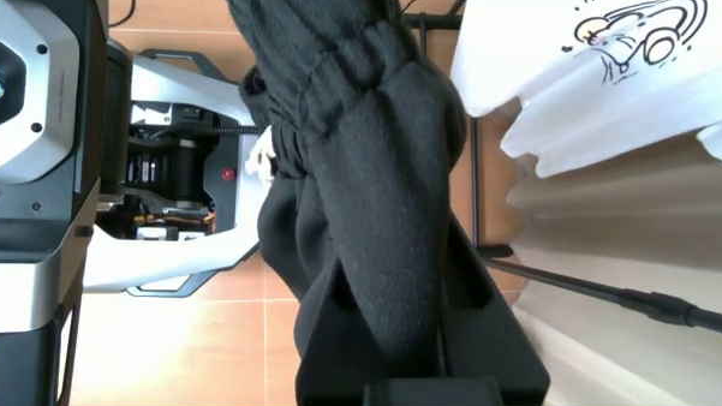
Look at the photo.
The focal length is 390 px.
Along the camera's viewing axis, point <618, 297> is 508 mm out.
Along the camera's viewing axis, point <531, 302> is 1165 mm out.
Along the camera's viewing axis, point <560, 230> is 1052 mm out.
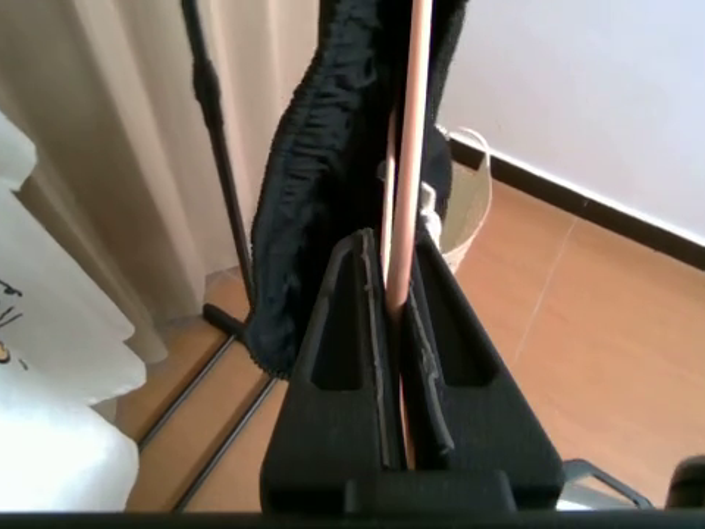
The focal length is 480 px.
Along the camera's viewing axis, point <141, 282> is 1098 mm out.
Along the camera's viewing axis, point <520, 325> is 1348 mm out.
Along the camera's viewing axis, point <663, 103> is 1221 mm out.
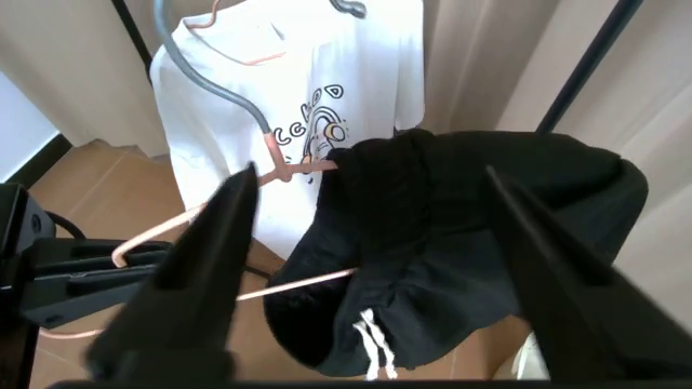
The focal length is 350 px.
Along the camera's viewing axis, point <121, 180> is 1549 mm out.
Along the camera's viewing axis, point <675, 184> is 697 mm out.
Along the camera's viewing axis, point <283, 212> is 809 mm out.
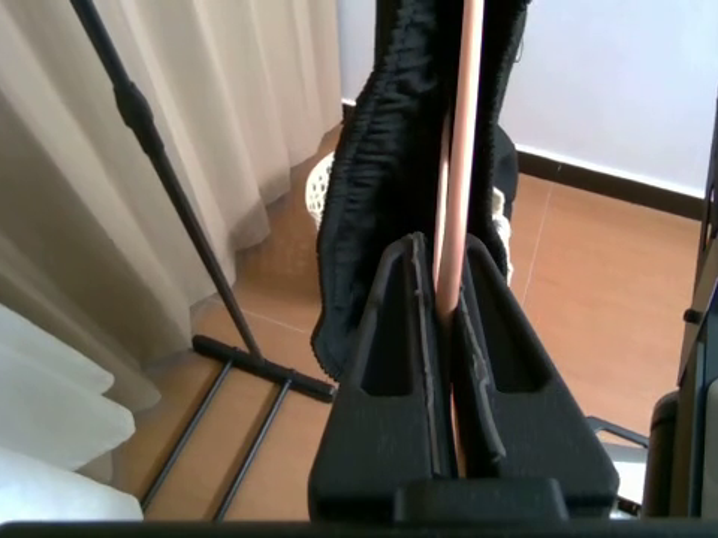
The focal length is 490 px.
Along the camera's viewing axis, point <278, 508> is 1068 mm out.
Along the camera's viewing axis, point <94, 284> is 971 mm out.
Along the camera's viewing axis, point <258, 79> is 1224 mm out.
